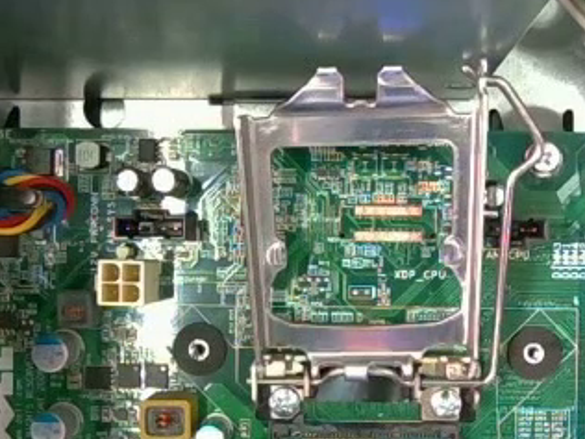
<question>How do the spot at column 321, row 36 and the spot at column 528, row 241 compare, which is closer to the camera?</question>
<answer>spot at column 321, row 36</answer>
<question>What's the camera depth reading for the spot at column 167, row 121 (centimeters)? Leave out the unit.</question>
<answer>17.5</answer>
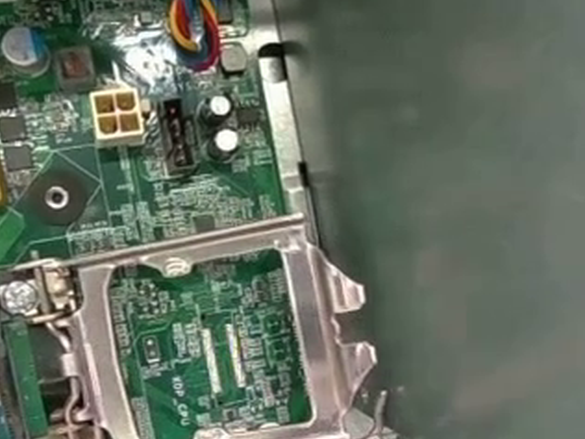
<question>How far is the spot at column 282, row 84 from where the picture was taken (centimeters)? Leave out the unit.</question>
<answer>18.6</answer>
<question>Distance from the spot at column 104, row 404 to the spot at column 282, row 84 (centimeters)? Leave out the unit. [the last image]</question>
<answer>8.7</answer>
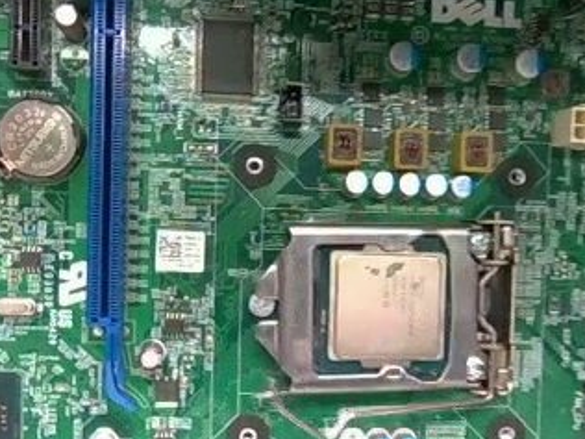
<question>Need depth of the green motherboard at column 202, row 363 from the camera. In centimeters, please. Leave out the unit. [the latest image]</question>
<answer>20.3</answer>
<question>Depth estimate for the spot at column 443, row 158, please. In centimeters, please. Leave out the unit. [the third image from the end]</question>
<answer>16.3</answer>
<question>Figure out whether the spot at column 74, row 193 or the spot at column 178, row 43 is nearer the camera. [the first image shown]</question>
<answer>spot at column 178, row 43</answer>
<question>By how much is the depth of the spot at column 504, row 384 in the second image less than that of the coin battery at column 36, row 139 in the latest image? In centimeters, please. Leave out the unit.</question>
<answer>9.3</answer>
